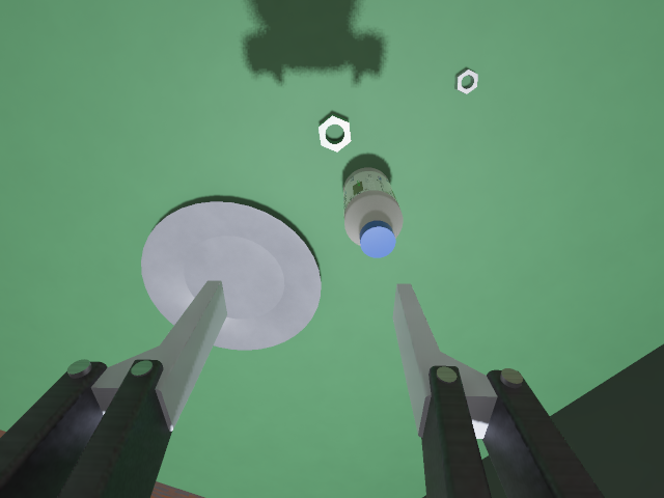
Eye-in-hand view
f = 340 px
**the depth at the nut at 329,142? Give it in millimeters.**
Around 363 millimeters.

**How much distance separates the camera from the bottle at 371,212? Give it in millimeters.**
Around 302 millimeters.

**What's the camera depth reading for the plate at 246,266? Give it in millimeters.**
Around 455 millimeters.

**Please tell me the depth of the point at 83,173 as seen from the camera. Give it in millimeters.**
Around 402 millimeters.

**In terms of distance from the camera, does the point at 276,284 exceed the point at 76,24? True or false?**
True.

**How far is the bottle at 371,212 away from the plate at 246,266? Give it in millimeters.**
Around 221 millimeters.

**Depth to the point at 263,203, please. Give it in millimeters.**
Around 416 millimeters.

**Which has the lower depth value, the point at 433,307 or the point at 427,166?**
The point at 427,166.

